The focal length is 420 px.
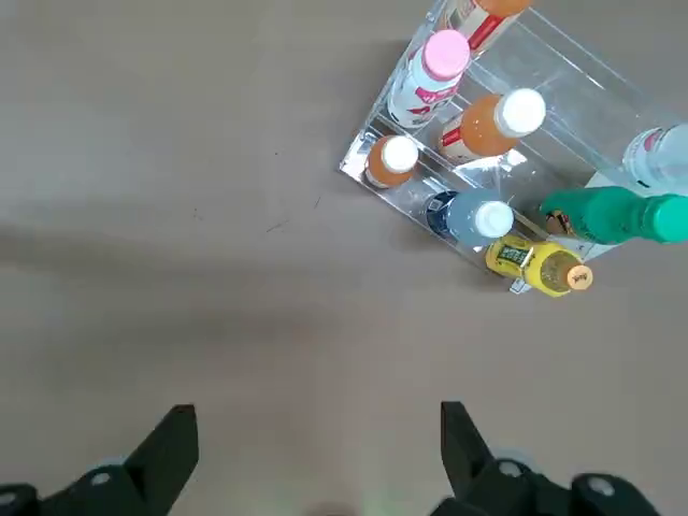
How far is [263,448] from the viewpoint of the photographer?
71.4cm

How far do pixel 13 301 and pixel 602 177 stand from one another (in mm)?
927

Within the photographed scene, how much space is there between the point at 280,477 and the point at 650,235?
65.8 centimetres

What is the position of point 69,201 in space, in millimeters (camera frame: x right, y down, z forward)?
(-440, -93, 658)

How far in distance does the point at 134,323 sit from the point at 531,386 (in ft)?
2.205

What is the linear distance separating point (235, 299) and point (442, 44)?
0.487 metres

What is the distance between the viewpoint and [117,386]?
27.51 inches

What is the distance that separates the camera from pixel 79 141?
2.121 feet

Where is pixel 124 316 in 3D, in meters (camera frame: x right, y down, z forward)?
(-0.365, 0.094, 0.684)

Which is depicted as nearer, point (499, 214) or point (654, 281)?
point (499, 214)

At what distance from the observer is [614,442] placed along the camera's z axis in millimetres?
713

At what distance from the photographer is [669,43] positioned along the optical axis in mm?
630

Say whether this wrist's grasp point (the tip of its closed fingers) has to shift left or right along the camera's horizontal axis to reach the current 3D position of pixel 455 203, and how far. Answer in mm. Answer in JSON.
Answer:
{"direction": "right", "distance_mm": 140}

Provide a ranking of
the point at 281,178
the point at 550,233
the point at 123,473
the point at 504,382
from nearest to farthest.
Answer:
the point at 123,473 → the point at 550,233 → the point at 281,178 → the point at 504,382

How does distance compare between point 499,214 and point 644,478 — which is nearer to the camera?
point 499,214

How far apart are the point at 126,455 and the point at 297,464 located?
0.972 feet

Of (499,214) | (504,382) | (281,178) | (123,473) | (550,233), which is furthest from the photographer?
(504,382)

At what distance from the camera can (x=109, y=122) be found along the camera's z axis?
2.109 feet

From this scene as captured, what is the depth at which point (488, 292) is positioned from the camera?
0.679m

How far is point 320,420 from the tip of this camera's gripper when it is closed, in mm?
595

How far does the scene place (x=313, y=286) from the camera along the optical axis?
0.678m

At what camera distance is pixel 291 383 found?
0.699 metres

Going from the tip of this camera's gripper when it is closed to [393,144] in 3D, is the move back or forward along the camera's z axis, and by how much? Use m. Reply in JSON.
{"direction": "forward", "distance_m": 0.297}

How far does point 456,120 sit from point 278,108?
0.294 meters

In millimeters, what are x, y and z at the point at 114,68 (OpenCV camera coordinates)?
(-354, -294, 633)

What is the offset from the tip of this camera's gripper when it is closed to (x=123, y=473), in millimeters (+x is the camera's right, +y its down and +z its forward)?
(-46, -2, -55)

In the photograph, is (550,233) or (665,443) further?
(665,443)
